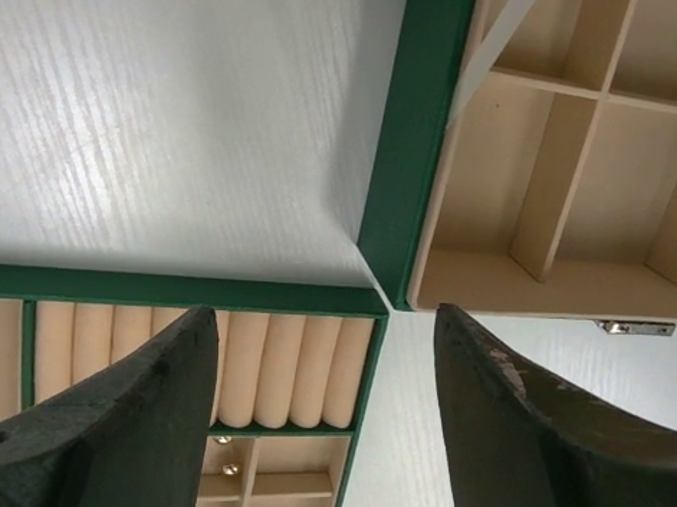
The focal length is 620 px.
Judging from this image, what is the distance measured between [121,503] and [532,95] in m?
0.240

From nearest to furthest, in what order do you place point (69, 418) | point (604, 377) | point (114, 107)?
point (69, 418) → point (114, 107) → point (604, 377)

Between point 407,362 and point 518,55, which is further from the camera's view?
point 407,362

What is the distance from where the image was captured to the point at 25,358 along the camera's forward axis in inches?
9.74

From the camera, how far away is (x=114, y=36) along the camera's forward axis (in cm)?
22.5

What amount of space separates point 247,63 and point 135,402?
0.180 meters

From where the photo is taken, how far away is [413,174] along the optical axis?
22.5 centimetres

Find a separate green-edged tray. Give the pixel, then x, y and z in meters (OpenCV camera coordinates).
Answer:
[101, 285], at (-0.097, 0.013, 0.253)

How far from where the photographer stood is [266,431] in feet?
0.952

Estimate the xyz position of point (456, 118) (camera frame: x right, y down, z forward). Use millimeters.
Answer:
(38, -44, 202)

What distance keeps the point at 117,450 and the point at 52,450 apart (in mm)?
12

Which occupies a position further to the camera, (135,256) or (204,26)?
(135,256)

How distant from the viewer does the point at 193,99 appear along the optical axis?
0.790 ft

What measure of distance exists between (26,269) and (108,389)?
0.604 ft

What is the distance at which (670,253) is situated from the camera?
30.3 centimetres

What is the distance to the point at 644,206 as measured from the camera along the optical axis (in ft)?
1.007

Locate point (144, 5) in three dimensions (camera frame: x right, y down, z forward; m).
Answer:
(-0.071, -0.091, 0.223)

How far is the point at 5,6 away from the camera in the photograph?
0.213 m
